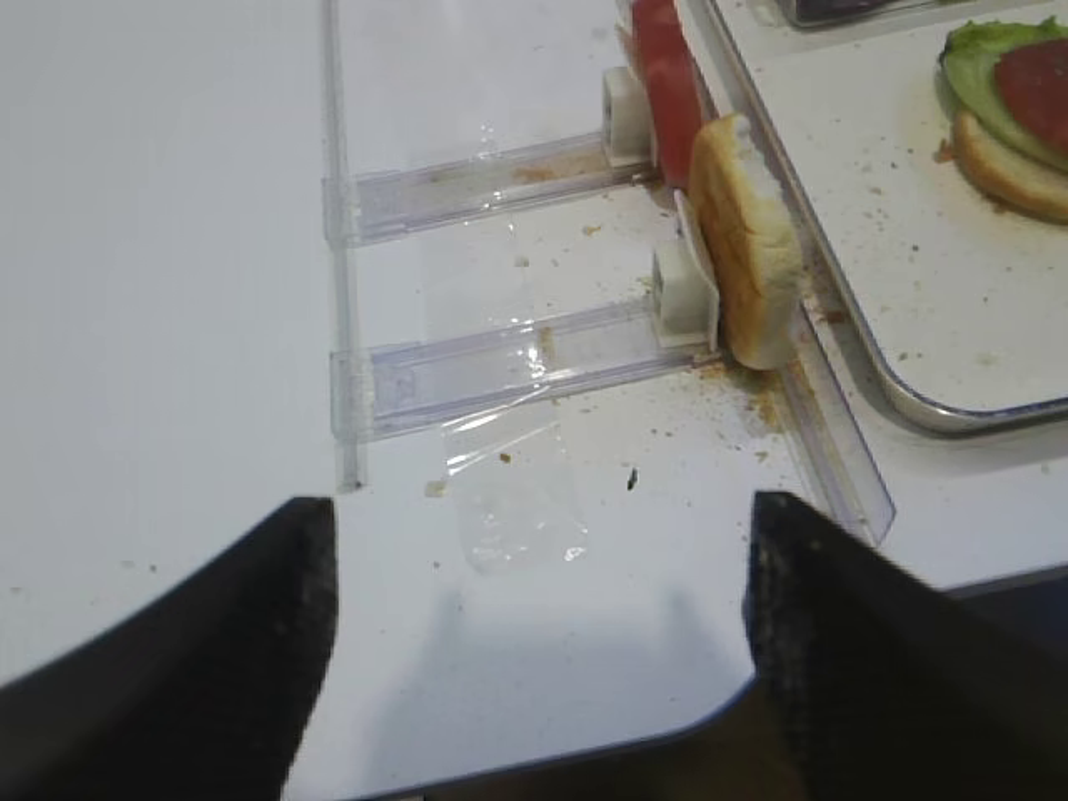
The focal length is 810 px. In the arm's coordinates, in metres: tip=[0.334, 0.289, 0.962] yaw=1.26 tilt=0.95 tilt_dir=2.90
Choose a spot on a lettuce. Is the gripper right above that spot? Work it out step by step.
Lettuce: at (970, 57)
Going straight down, the gripper lands at: (585, 726)
Offset right in the image ~ 0.180 m
Offset up in the image ~ 0.260 m
Image right, in the arm's axes = (cos(yaw), sin(yaw)) = (cos(1.26), sin(1.26)) = (0.306, 0.952)
Image up, in the arm's axes = (-sin(yaw), cos(yaw)) = (-0.952, 0.306)
Move = offset right * image right + offset up * image up = 0.180 * (0.306, 0.952) + 0.260 * (-0.952, 0.306) = (-0.192, 0.251) m
Goal = tip + move = (0.334, 0.289) + (-0.192, 0.251) = (0.142, 0.540) m
Length of the move = sqrt((-0.192)**2 + 0.251**2) = 0.316 m
Lined up (within 0.02 m)? 0.316 >= 0.02, so no
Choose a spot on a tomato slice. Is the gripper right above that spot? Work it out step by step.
Tomato slice: at (1032, 70)
Going straight down, the gripper lands at: (585, 726)
Offset right in the image ~ 0.196 m
Offset up in the image ~ 0.239 m
Image right, in the arm's axes = (cos(yaw), sin(yaw)) = (cos(1.26), sin(1.26)) = (0.306, 0.952)
Image up, in the arm's axes = (-sin(yaw), cos(yaw)) = (-0.952, 0.306)
Move = offset right * image right + offset up * image up = 0.196 * (0.306, 0.952) + 0.239 * (-0.952, 0.306) = (-0.168, 0.260) m
Goal = tip + move = (0.334, 0.289) + (-0.168, 0.260) = (0.166, 0.549) m
Length of the move = sqrt((-0.168)**2 + 0.260**2) = 0.310 m
Lined up (within 0.02 m)? 0.310 >= 0.02, so no
